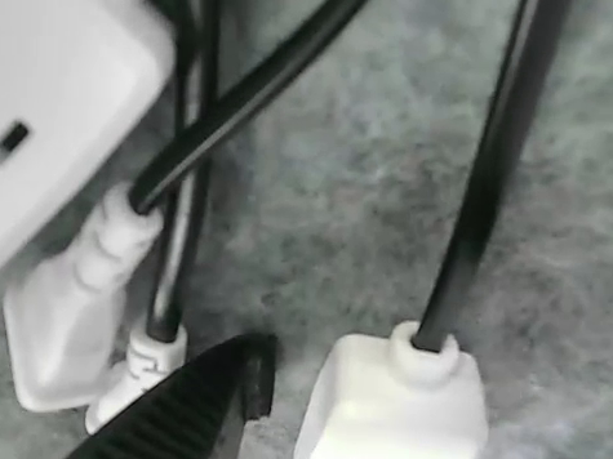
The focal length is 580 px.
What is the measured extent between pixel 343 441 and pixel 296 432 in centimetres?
3.4

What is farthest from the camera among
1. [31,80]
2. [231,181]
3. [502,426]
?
[502,426]

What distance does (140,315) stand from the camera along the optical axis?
0.11m

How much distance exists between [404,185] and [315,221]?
1.5 centimetres

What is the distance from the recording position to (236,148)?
0.279 ft

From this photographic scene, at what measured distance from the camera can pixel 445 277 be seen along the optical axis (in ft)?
0.30

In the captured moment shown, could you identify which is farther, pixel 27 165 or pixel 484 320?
pixel 484 320

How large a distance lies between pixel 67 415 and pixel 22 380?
3.6 centimetres

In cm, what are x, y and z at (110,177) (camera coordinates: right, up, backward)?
(-3.0, 0.8, -9.0)

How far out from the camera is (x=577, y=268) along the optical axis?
3.76 inches

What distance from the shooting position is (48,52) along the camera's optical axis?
0.07 meters

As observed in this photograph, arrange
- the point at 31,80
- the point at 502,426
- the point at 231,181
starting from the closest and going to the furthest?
the point at 31,80 → the point at 231,181 → the point at 502,426

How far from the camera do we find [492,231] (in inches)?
3.48

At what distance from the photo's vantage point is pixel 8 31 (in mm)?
64

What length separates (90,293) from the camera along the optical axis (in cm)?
9.0

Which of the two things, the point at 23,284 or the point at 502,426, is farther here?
the point at 502,426

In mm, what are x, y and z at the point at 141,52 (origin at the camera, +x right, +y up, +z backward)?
(-18, 20, -66)

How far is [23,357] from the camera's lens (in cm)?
9.6

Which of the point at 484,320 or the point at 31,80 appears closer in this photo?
the point at 31,80

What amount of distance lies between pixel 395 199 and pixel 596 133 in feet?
0.10

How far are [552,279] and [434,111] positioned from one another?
0.04 m

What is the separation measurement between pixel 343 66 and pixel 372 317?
0.153 ft

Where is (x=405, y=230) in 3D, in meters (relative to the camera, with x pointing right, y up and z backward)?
(0.016, 0.000, -0.092)
